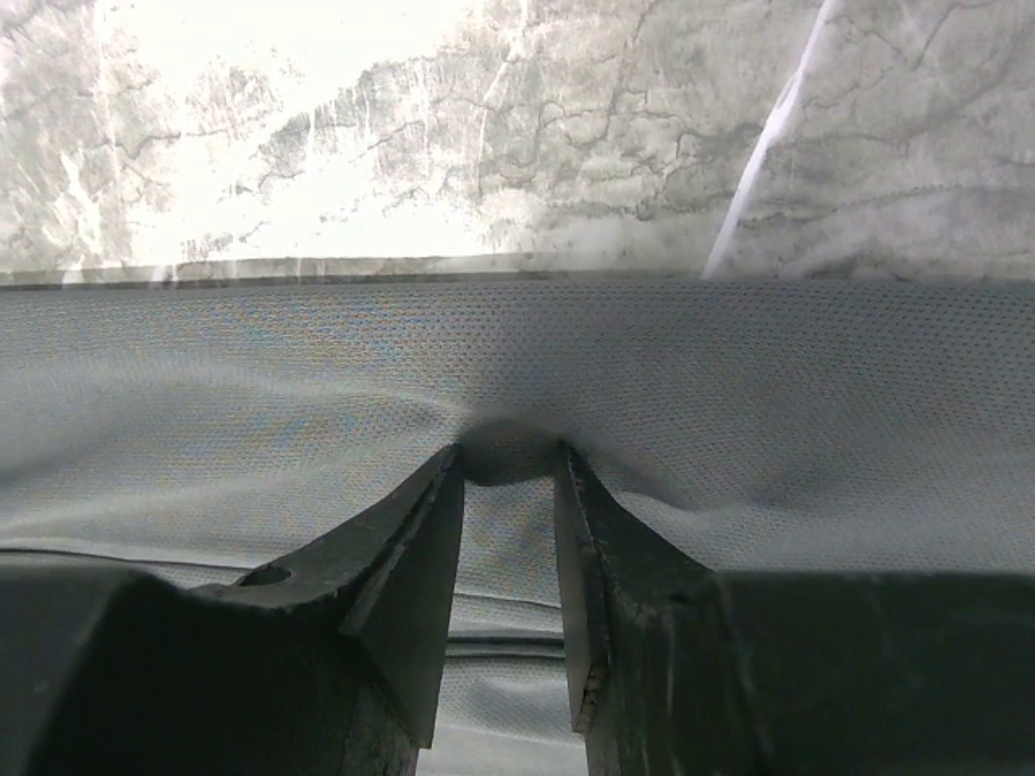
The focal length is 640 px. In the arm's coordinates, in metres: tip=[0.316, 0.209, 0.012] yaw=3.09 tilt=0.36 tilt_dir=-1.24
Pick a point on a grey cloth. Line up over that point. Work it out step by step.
Grey cloth: pixel (806, 424)
Going straight down, the gripper lands at: (508, 460)
Gap right in the image ≈ 0.064 m
Gap up in the image ≈ 0.016 m
Image right, in the arm's axes = (cos(yaw), sin(yaw)) = (cos(3.09), sin(3.09)) = (-0.999, 0.052)
Image up, in the arm's axes = (-sin(yaw), cos(yaw)) = (-0.052, -0.999)
Move = gap right × image right + gap up × image up = 0.064 × (-0.999, 0.052) + 0.016 × (-0.052, -0.999) = (-0.065, -0.013) m
Target = tip + move = (0.316, 0.209) + (-0.065, -0.013) = (0.251, 0.196) m
Length of the move = √((-0.065)² + (-0.013)²) = 0.066 m
Already lined up (within 0.02 m)? 0.066 ≥ 0.02, so no
